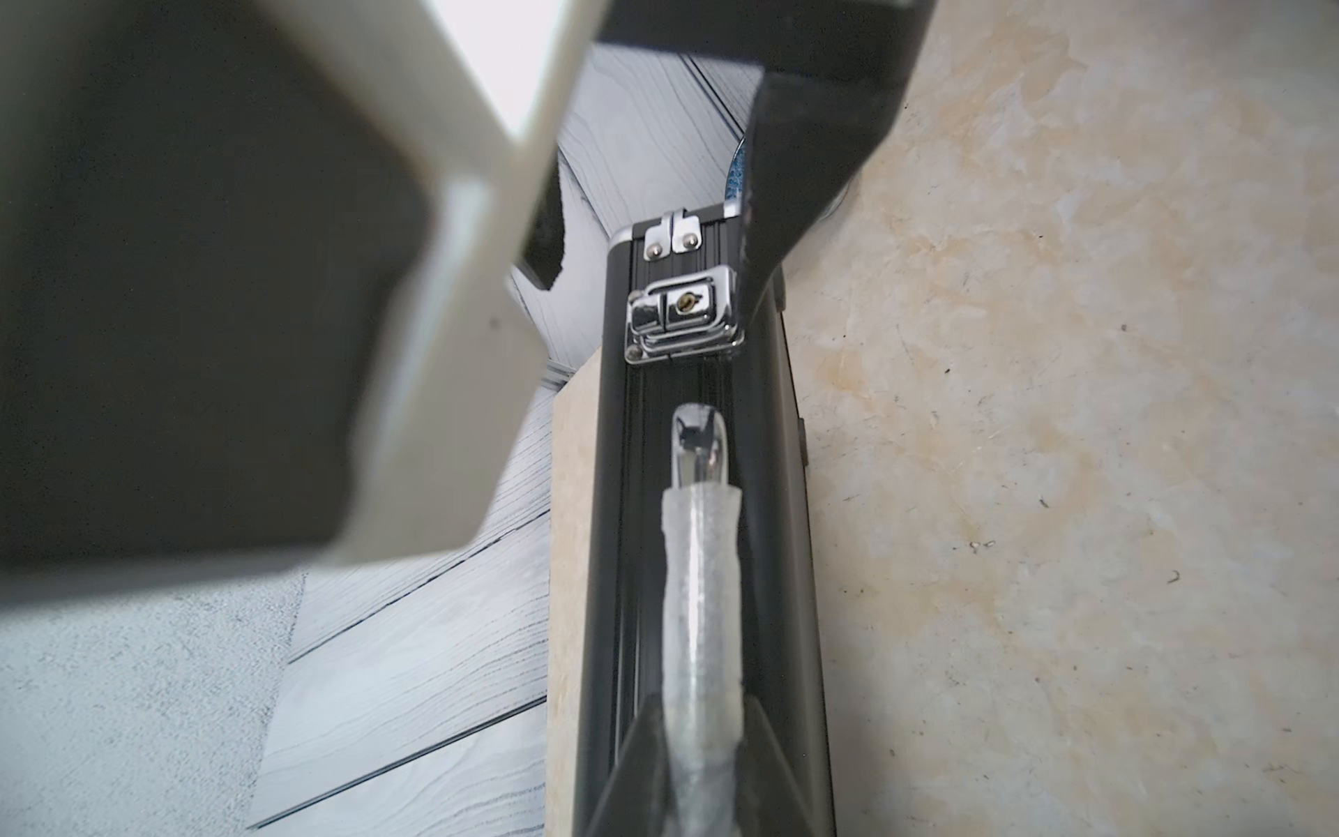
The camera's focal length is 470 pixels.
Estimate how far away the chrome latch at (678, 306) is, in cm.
16.1
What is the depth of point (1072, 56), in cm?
26.5
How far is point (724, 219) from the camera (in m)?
0.164
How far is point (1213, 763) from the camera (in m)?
0.169
